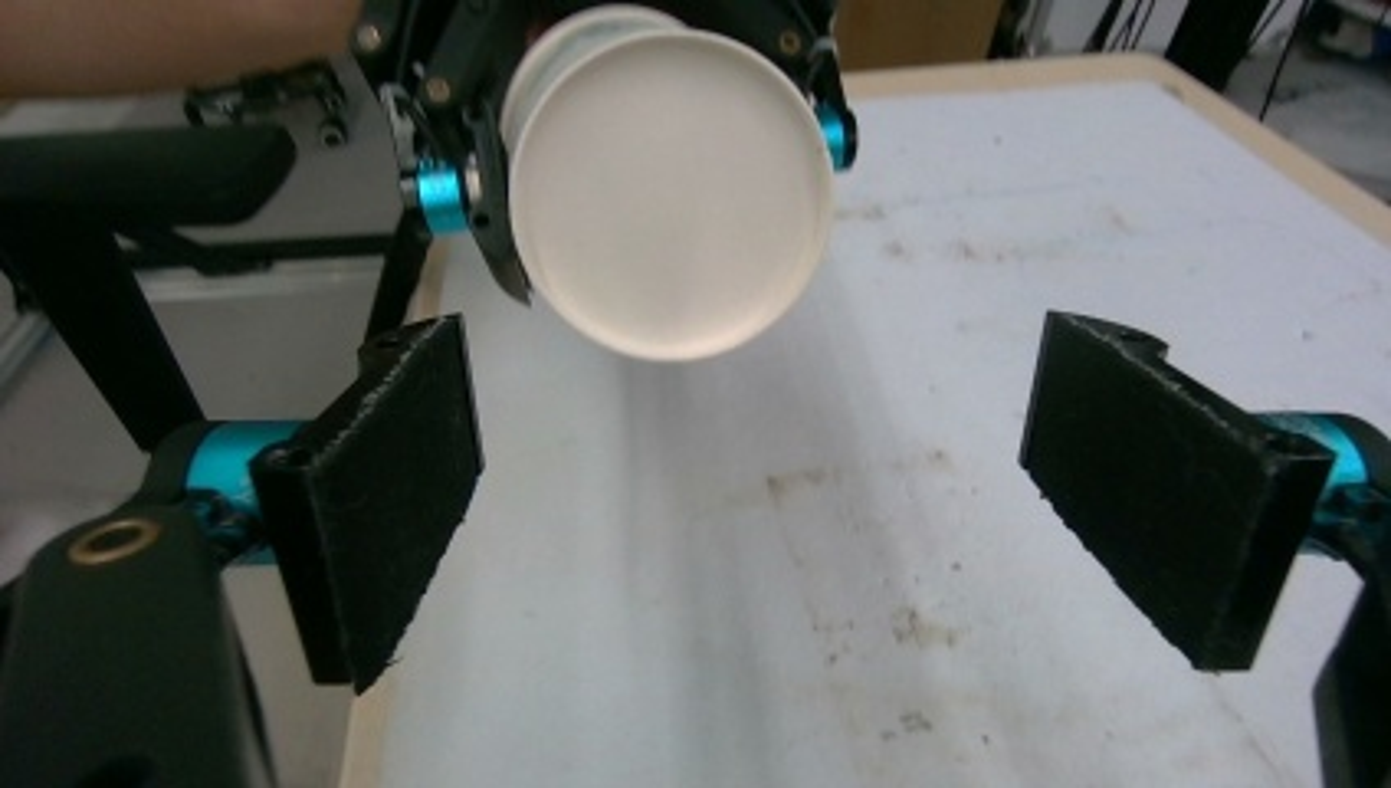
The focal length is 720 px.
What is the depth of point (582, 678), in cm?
23.0
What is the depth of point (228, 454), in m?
0.077
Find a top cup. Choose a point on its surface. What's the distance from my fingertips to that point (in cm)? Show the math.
Where the fingertips would meet: pixel (751, 434), depth ≈ 11.2 cm
Top cup: pixel (664, 139), depth ≈ 11.9 cm
Forward = object depth − fingertip depth = 11.9 − 11.2 = 0.7 cm
Right of the fingertips ≈ -1.4 cm
Down from the fingertips ≈ -4.9 cm
Total distance = √(forward² + right² + down²) = √(0.7² + (-1.4)² + (-4.9)²) = 5.1 cm
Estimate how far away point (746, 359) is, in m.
0.331
